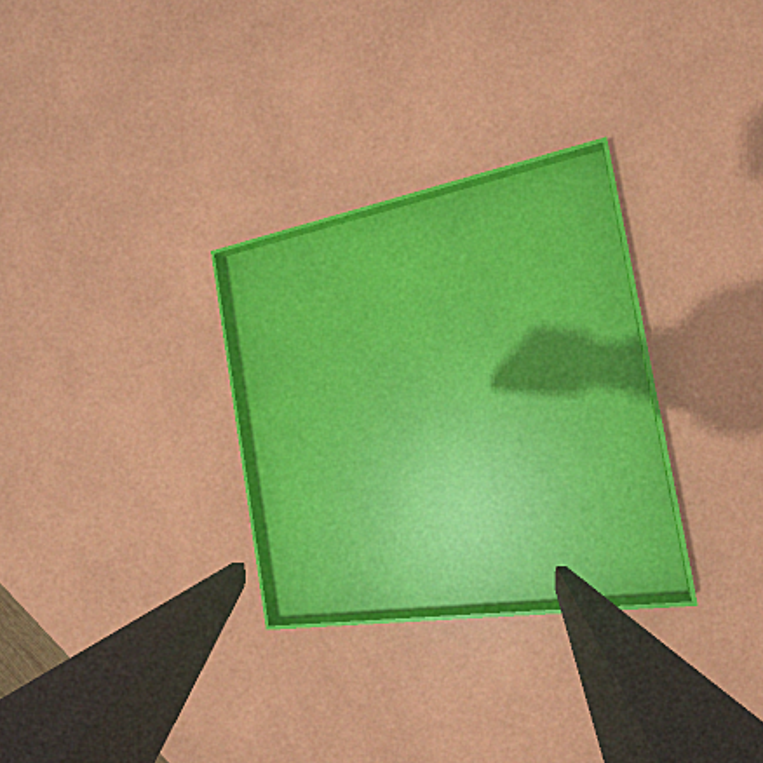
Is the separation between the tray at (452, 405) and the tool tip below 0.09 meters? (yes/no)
No
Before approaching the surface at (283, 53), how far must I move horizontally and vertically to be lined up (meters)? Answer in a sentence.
Correction is 0.089 meters to the left and 0.218 meters up.
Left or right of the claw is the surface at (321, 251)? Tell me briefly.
From what I can see, left.
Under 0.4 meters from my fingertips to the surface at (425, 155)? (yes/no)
Yes
